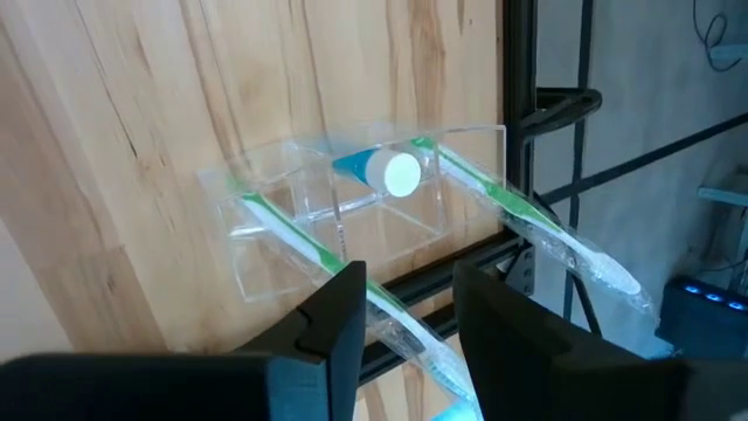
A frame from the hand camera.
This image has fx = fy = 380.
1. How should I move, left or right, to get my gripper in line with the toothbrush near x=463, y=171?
Right, as far as I can tell.
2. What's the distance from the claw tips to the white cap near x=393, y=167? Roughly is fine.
That's about 9 centimeters.
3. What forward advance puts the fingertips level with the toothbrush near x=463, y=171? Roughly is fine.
15 centimeters.
